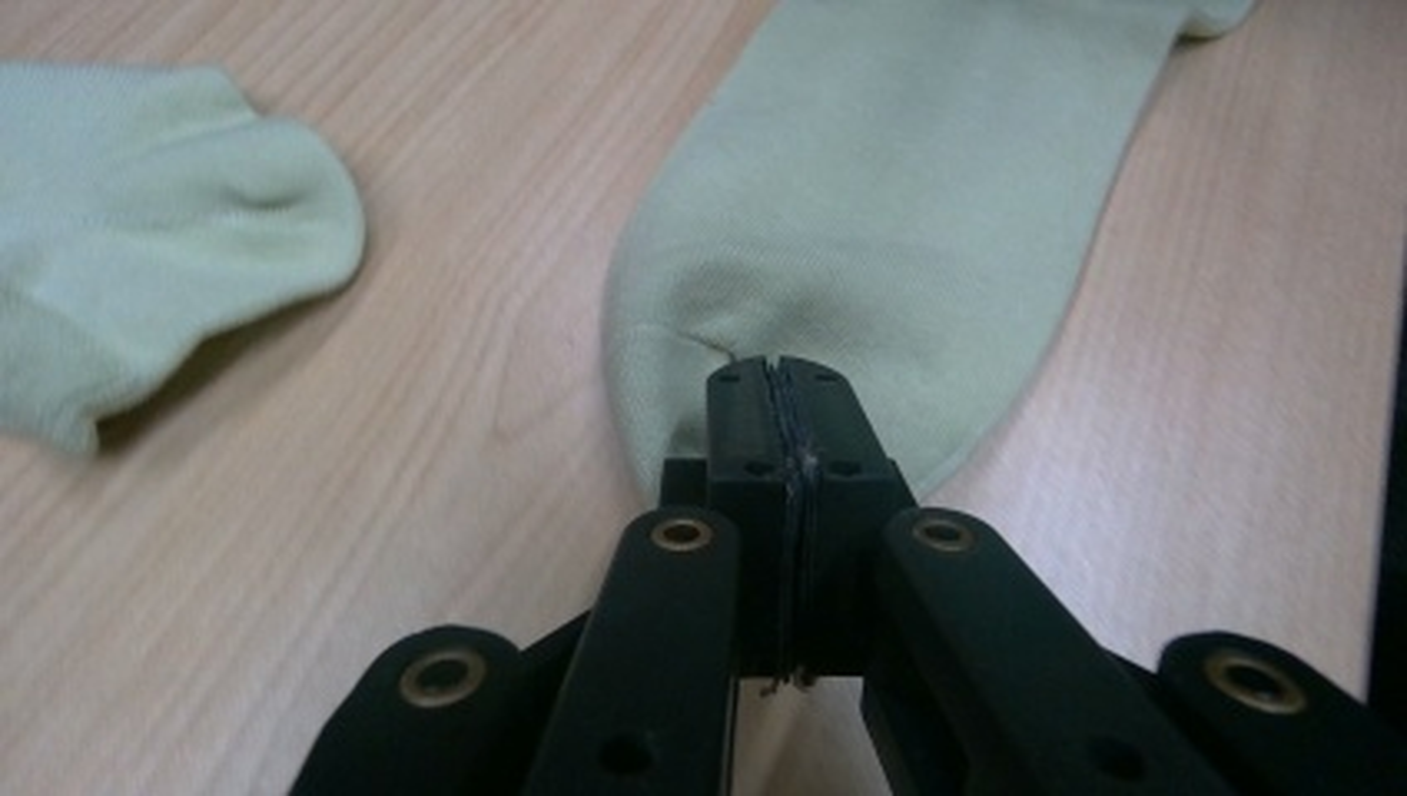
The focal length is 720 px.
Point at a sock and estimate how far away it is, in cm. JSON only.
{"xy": [857, 237], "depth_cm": 11.5}
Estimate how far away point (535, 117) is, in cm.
15.0
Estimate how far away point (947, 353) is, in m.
0.105
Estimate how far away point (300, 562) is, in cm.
11.0
